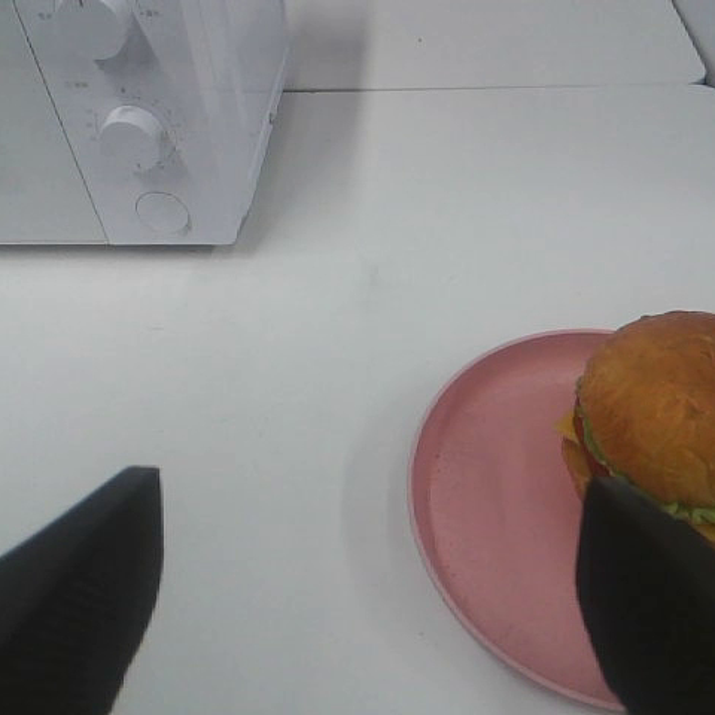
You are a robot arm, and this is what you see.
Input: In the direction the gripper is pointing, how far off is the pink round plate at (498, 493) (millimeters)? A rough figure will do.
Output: The along-axis distance from the fingertips to the pink round plate works out to 234 millimetres.
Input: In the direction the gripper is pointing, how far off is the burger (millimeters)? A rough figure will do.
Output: The along-axis distance from the fingertips to the burger works out to 168 millimetres.
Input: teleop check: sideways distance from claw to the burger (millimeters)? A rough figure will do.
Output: The lateral offset of the burger from the gripper fingertips is 134 millimetres right.
